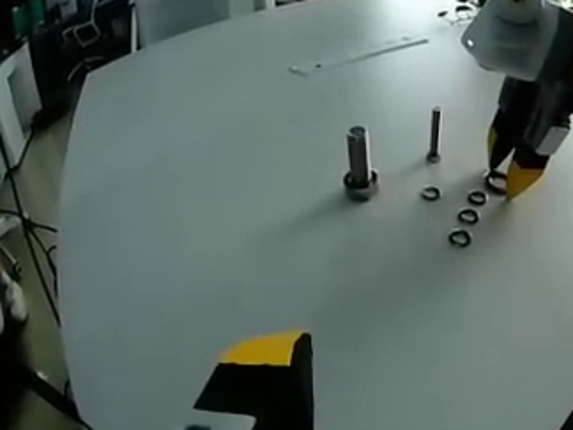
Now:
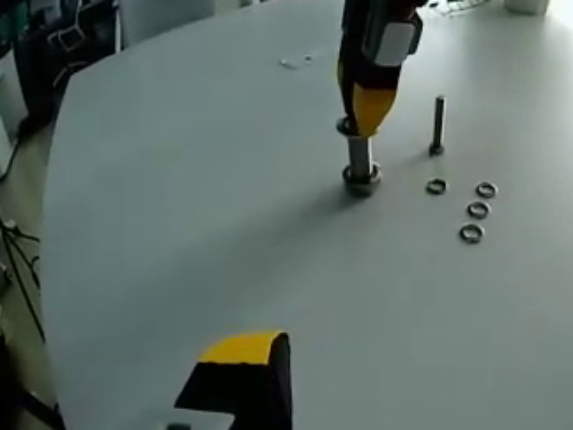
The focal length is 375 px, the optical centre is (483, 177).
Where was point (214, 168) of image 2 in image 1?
[226, 170]
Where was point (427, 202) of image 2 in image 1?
[421, 208]
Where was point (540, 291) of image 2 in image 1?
[519, 294]
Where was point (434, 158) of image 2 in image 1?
[430, 166]
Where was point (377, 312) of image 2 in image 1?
[367, 306]
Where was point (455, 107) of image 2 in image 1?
[451, 117]
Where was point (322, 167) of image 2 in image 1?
[326, 174]
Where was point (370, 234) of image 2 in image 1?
[366, 236]
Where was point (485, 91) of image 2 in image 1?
[485, 101]
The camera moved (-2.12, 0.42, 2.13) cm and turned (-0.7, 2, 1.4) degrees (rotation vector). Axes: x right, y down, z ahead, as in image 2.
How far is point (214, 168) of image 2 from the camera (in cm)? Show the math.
Same point in image 1: (226, 170)
Lens distortion: too large to triangulate
Depth by eye ≈ 32.2 cm
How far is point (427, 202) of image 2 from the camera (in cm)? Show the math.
Same point in image 1: (421, 208)
Lens distortion: small
Corrected for the turn = (421, 208) rotated by (0.7, -2, -1.4) degrees = (408, 205)
Disparity in x = 408 - 427 = -19 px
Pixels from centre = 408 - 483 = -75 px
Depth = (focal length × move right - pixels from centre × move ahead) / disparity = (375 × (-2.12) - (-75) × 2.13) / (-19) = (-795 - (-159.75)) / (-19) = -635.25 / (-19) = 33.4 cm
